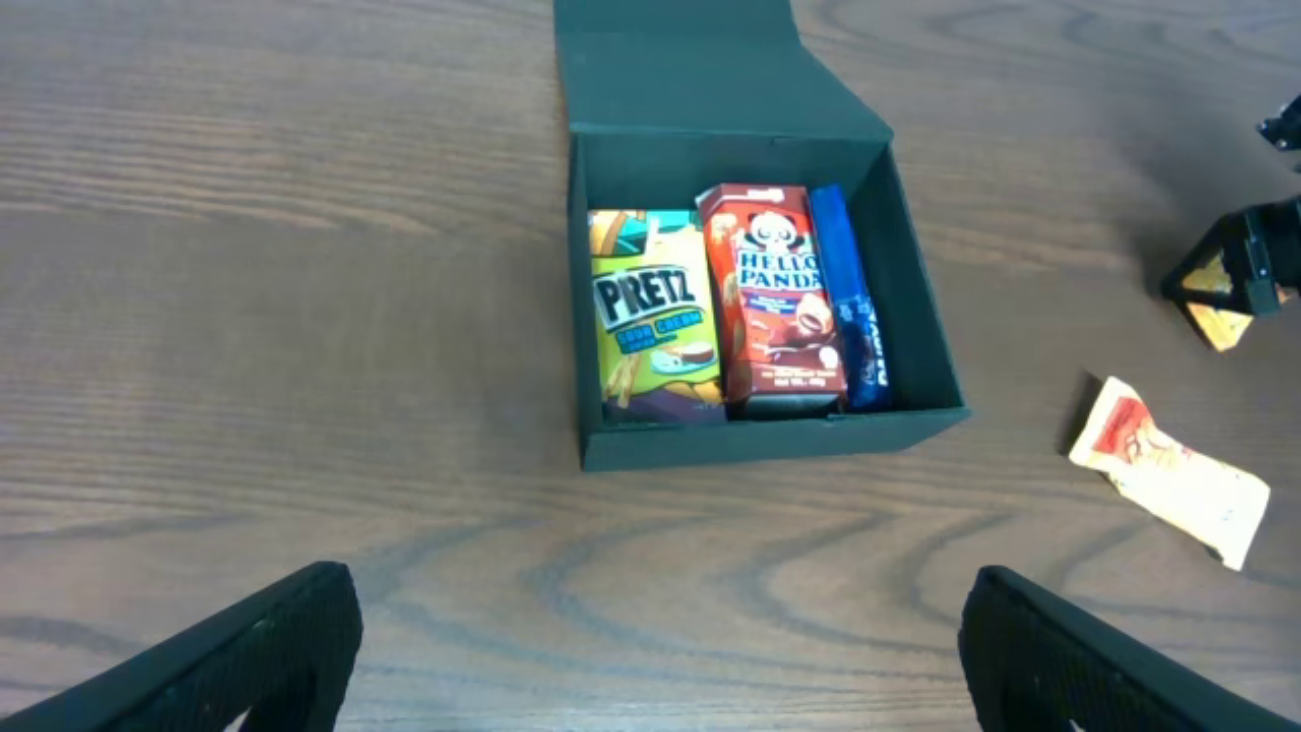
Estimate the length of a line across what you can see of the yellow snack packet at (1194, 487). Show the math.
True size ~ 12.2 cm
Opposite edges: (1090, 417), (1255, 529)
Apparent size = sqrt((1255 - 1090)**2 + (529 - 417)**2) = 199 px
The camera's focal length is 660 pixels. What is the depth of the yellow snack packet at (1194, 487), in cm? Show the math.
Distance = focal length * true size / apparent size = 660 * 12.2 / 199 = 40.5 cm
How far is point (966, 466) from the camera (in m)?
0.421
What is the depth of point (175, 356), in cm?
37.3
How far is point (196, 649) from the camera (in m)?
0.066
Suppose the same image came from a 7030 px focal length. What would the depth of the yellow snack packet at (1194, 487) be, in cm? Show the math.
Distance = focal length * true size / apparent size = 7030 * 12.2 / 199 = 431.0 cm
